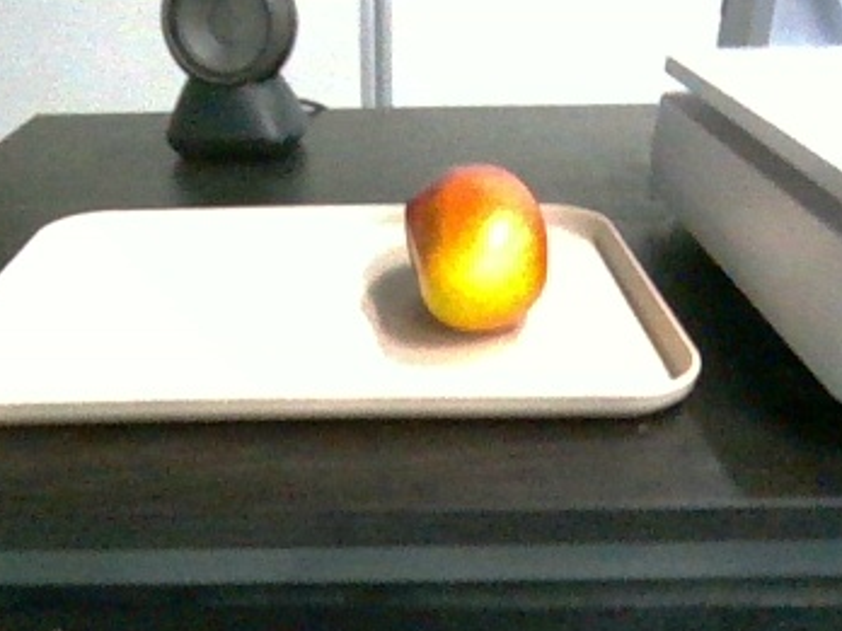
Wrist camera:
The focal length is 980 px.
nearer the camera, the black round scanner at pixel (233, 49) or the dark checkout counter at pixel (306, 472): The dark checkout counter.
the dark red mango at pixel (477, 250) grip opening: 5.8 cm.
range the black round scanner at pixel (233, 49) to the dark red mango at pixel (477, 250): 36.1 cm.
